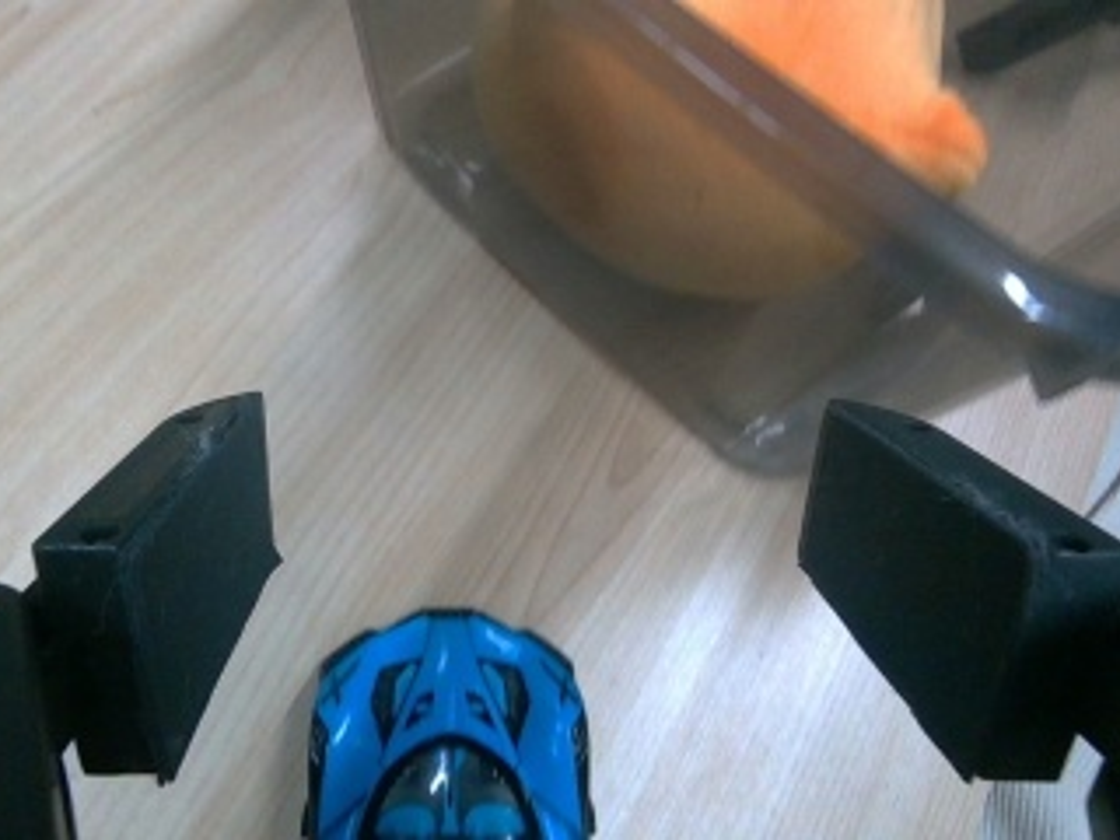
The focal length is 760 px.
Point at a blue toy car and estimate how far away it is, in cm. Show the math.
Position in the image: (449, 726)
Edges: (313, 724), (586, 724)
Apparent size = 586 - 313 = 273 px
True size: about 6.5 cm
Depth = focal length * true size / apparent size = 760 * 6.5 / 273 = 18.1 cm
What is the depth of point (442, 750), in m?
0.177
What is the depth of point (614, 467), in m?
0.231
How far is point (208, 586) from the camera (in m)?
0.083
